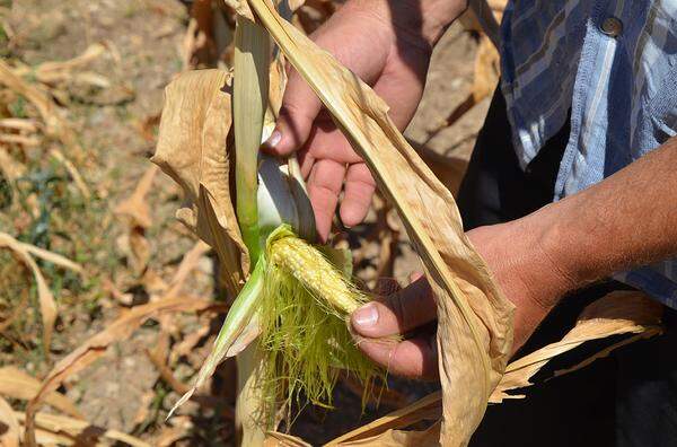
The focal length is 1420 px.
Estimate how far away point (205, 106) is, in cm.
82.1
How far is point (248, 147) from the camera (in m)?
0.81
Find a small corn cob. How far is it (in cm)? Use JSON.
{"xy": [314, 272], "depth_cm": 82.6}
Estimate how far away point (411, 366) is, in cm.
79.3
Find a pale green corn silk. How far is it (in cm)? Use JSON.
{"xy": [305, 340], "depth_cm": 84.7}
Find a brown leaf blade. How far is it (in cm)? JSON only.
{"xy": [203, 163], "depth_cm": 81.7}
